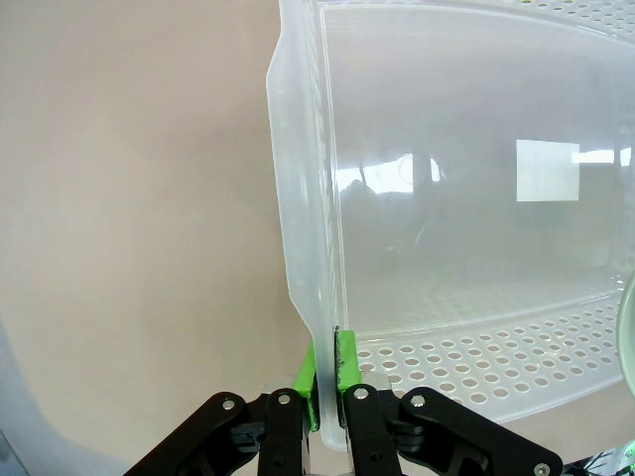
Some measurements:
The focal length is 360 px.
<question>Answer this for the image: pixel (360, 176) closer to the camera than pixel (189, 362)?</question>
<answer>Yes.</answer>
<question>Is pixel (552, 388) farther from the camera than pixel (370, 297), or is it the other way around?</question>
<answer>Pixel (370, 297).</answer>
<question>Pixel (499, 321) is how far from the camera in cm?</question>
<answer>21.9 cm.</answer>
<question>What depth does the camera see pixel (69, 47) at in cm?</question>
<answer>19.4 cm.</answer>
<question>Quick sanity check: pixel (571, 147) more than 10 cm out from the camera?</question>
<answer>Yes.</answer>
